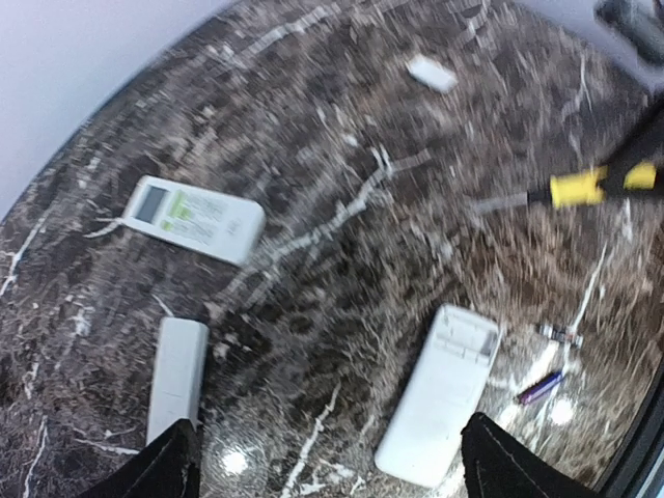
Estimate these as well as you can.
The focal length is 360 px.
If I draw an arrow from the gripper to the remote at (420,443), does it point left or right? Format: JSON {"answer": "right"}
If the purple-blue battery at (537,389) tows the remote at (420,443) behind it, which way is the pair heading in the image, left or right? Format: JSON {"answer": "right"}
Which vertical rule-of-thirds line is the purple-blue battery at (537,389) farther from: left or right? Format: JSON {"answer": "left"}
